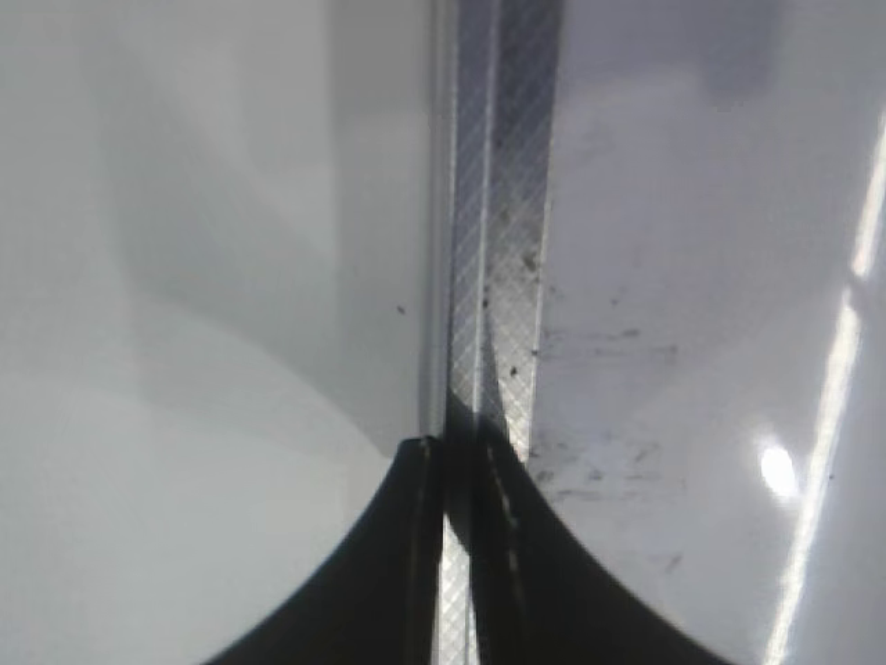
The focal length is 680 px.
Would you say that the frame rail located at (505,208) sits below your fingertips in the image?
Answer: no
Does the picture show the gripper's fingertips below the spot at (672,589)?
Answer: no
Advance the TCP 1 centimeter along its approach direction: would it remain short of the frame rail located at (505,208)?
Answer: yes
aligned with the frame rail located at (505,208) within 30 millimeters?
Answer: no
